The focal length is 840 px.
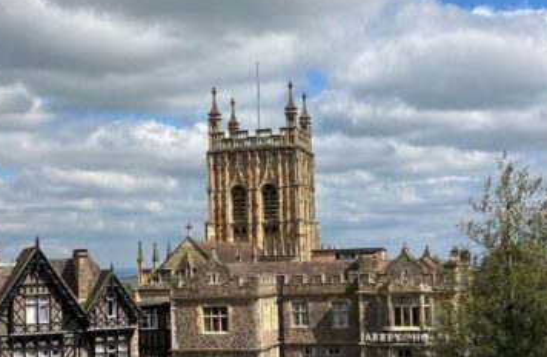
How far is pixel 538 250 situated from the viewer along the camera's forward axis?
102 ft

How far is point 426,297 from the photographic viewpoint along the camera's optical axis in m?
42.4

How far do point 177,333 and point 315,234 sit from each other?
3749 centimetres

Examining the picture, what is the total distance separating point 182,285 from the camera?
44.2 m

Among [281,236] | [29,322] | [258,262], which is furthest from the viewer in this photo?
[281,236]

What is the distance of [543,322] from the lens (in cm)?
2840

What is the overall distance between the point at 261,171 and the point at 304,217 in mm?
5611

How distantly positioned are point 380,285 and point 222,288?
26.7 feet

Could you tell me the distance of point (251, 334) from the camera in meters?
42.6

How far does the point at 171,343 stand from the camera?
44.6 meters

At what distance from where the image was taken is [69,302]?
42181 mm

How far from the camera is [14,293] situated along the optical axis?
4065cm

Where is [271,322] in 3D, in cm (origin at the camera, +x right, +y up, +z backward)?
(-14, -766, -4448)

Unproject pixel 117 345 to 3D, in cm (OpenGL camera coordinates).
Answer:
(-836, -894, -4416)

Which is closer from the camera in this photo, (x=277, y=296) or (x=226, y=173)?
(x=277, y=296)

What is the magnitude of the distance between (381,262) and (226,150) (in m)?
33.0

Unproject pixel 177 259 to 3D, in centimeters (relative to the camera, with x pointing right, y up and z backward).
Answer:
(-654, -550, -5659)

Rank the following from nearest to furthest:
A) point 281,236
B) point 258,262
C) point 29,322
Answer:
point 29,322 → point 258,262 → point 281,236

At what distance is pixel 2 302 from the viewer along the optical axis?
132 feet

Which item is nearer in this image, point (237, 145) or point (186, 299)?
point (186, 299)

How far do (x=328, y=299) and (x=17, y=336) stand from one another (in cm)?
1618

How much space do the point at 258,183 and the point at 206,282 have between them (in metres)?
31.9
